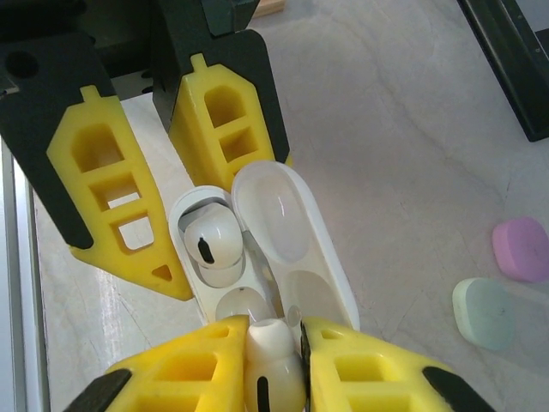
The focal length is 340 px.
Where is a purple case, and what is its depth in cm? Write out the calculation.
Position in the image: (521, 249)
Opposite edges: (520, 218), (520, 281)
Apparent span = 281 - 218 = 63 px
Physical span ≈ 5.6 cm
Distance from the camera = focal length · physical span / apparent span = 340 · 5.6 / 63 = 30.2 cm
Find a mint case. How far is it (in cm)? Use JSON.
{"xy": [485, 313], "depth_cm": 28.1}
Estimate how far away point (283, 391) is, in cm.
7.1
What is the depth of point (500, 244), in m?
0.308
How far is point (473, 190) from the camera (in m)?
0.333
